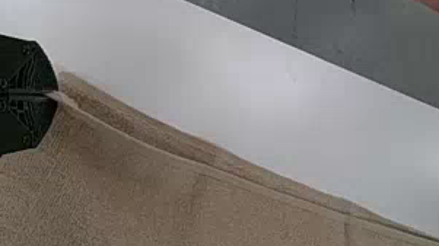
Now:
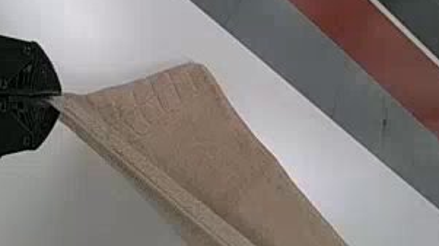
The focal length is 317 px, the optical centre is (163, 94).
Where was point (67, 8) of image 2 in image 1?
out of view
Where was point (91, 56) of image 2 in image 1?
out of view
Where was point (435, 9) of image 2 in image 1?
out of view
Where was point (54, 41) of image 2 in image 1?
out of view
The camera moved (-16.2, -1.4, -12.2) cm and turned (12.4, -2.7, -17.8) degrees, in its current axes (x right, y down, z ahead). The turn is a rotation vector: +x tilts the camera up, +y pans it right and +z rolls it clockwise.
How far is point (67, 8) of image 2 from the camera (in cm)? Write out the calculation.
Match in image 1: out of view, so can't triangulate
Depth by eye: about 40.2 cm
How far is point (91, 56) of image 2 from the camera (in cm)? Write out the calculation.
Match in image 1: out of view, so can't triangulate
Depth by eye: about 39.0 cm
